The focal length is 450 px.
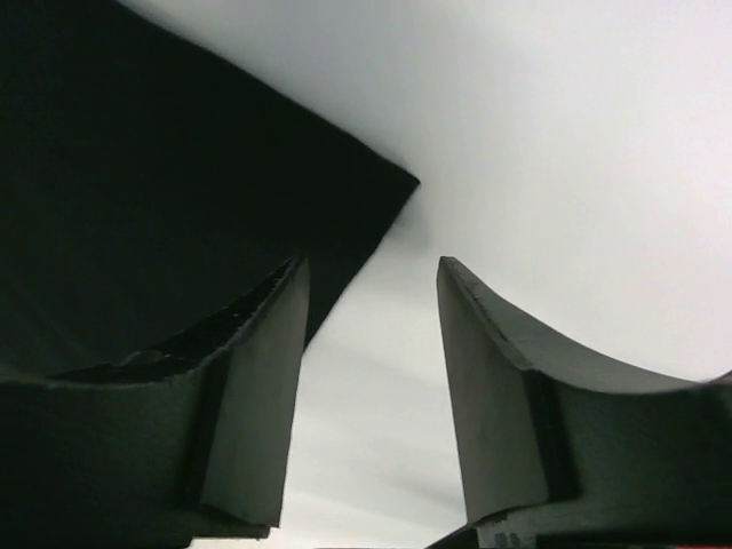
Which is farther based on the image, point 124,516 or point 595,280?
point 595,280

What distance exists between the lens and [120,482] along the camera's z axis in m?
0.05

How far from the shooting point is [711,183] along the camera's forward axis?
0.561ft

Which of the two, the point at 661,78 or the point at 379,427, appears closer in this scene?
the point at 661,78

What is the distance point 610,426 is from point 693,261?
7.16 inches

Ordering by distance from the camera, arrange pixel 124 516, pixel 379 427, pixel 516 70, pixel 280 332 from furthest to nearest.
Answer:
pixel 379 427 > pixel 516 70 > pixel 280 332 > pixel 124 516

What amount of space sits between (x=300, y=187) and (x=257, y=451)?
109 millimetres

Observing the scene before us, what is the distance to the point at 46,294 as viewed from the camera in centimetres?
20.6

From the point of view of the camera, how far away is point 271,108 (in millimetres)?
162

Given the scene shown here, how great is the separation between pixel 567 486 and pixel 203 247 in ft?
0.56

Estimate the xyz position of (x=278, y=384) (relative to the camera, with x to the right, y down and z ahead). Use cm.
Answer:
(-2.3, 2.8, 11.2)

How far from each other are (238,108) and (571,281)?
0.16 m

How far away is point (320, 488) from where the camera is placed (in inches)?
10.21

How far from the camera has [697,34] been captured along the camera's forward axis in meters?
0.15

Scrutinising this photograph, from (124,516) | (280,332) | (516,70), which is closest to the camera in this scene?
(124,516)

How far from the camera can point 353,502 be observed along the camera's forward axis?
10.39 inches

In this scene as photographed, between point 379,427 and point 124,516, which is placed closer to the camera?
point 124,516

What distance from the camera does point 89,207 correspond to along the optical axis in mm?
184

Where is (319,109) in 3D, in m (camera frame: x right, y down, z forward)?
(-0.018, -0.062, 0.165)

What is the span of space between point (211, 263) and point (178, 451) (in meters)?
0.14

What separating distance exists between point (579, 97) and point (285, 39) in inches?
4.27

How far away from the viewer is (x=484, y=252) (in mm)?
189

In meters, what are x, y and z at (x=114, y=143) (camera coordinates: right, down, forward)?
(-0.100, -0.051, 0.171)
